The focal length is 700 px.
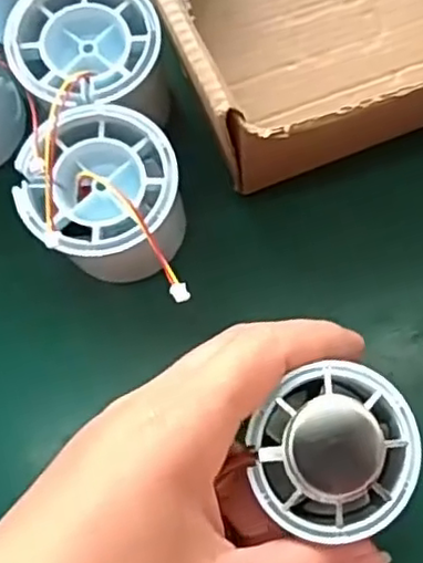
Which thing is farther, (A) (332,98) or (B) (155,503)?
(A) (332,98)

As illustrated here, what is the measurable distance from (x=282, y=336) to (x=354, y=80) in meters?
0.14

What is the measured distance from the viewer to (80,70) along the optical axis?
267mm

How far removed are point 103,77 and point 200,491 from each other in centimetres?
15.3

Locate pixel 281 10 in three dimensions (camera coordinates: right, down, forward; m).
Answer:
(0.033, -0.123, 0.311)

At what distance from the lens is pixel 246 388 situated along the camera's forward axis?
0.704 ft

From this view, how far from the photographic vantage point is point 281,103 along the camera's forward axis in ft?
0.97

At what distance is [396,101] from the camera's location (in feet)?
0.75

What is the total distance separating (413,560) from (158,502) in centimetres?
11.9

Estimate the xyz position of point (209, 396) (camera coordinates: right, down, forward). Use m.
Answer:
(0.000, 0.034, 0.209)

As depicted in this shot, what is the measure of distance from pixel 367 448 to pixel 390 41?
185 millimetres

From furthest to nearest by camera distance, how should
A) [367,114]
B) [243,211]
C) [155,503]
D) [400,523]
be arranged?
[243,211] > [400,523] > [367,114] > [155,503]

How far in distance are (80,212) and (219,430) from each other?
9.8cm

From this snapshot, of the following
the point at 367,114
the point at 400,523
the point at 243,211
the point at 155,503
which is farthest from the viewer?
the point at 243,211

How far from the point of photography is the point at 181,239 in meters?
0.30

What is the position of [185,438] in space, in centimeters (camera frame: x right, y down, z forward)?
(-0.6, 4.4, 20.2)

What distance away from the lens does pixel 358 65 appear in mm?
301

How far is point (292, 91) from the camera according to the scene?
299 millimetres

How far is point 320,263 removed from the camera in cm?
28.9

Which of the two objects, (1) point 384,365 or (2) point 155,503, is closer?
(2) point 155,503

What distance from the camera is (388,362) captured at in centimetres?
27.7

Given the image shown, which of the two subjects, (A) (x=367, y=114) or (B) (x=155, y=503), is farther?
(A) (x=367, y=114)
